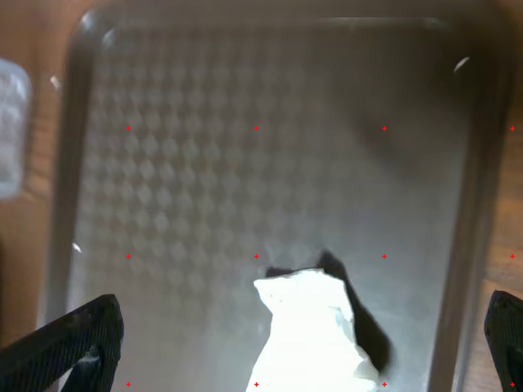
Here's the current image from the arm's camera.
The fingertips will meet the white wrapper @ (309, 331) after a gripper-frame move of 0.2 cm to the right, 7.7 cm down and 7.3 cm forward.
